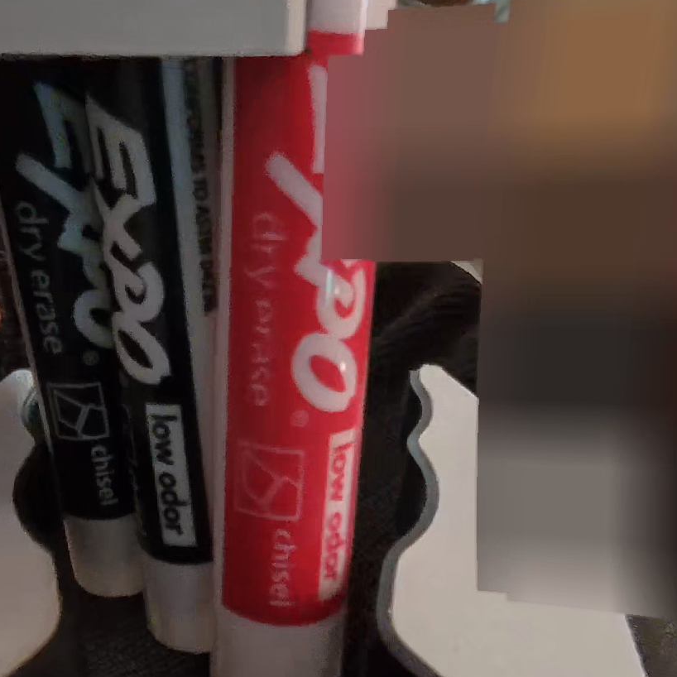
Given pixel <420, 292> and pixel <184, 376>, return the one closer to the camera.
Pixel <184, 376>
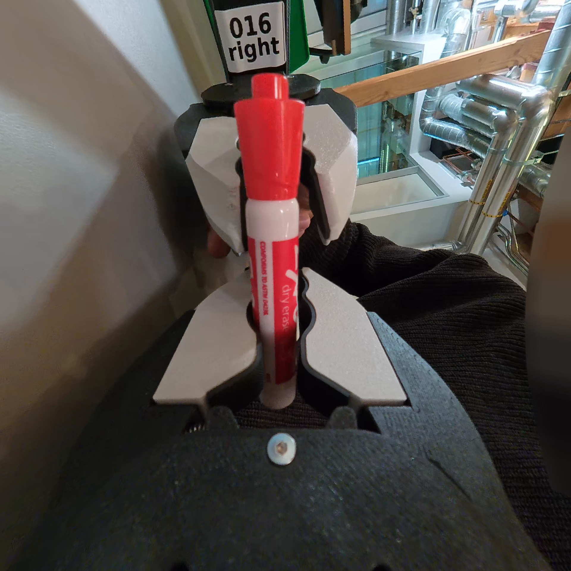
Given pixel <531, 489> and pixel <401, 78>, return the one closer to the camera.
Pixel <531, 489>
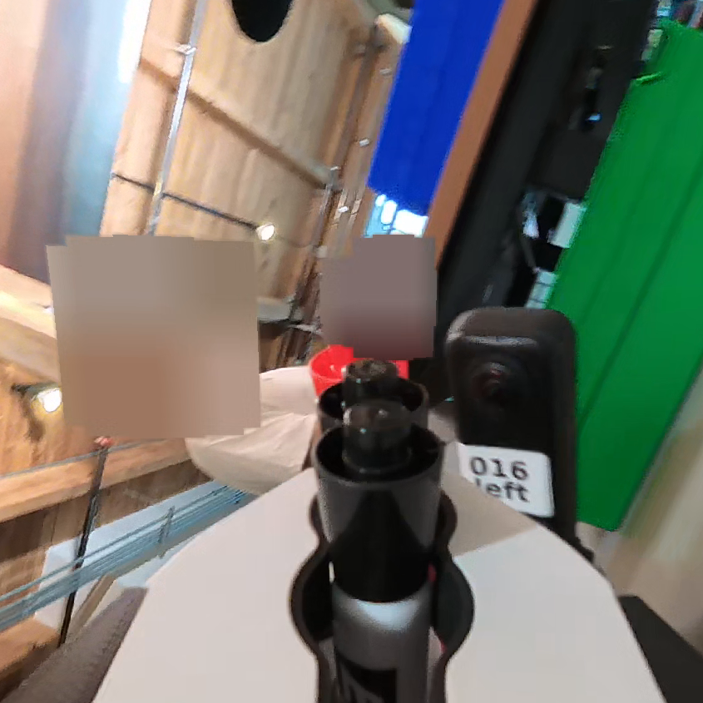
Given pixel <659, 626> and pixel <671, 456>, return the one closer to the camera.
Pixel <659, 626>
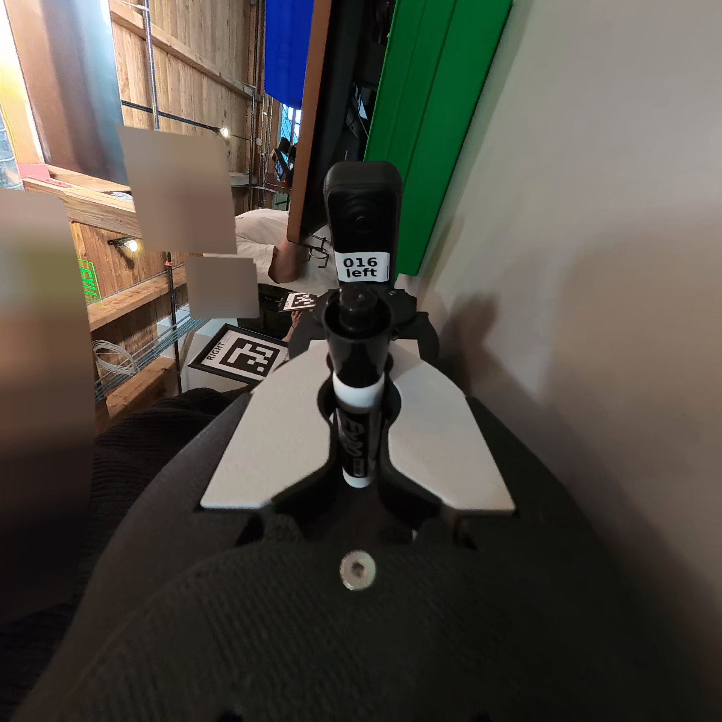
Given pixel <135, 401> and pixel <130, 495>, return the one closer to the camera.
Pixel <130, 495>
